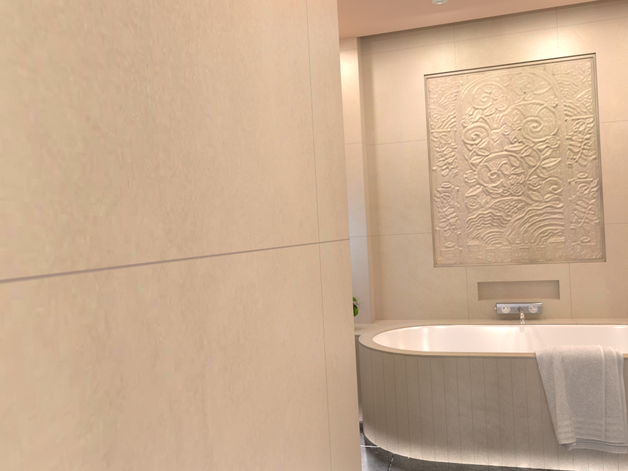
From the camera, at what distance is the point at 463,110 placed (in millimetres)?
3695

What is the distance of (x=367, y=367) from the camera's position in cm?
302

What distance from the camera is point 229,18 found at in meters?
0.51

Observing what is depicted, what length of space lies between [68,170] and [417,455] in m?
2.81

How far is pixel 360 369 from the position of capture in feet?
10.3

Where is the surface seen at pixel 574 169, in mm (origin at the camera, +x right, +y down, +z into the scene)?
(1684, -425, 3510)

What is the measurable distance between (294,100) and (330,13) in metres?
0.31

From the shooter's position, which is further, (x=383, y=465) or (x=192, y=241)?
(x=383, y=465)

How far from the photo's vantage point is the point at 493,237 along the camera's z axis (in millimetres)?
3653

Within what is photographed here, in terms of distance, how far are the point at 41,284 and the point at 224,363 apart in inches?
8.6

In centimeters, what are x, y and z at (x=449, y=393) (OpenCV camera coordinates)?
(67, 78, 270)

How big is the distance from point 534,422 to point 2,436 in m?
2.75

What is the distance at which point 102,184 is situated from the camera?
12.6 inches

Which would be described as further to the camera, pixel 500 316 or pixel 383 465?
pixel 500 316

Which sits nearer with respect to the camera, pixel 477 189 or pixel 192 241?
pixel 192 241

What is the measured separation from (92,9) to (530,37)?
375cm

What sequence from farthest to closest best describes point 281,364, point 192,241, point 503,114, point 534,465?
point 503,114
point 534,465
point 281,364
point 192,241

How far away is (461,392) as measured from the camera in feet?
8.79

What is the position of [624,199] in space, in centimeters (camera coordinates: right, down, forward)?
(195, -22, 341)

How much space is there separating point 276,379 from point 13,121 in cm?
40

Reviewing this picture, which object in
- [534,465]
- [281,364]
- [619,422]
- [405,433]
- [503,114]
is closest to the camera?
[281,364]

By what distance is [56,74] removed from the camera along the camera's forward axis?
0.95ft

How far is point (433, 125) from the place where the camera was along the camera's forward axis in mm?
3749
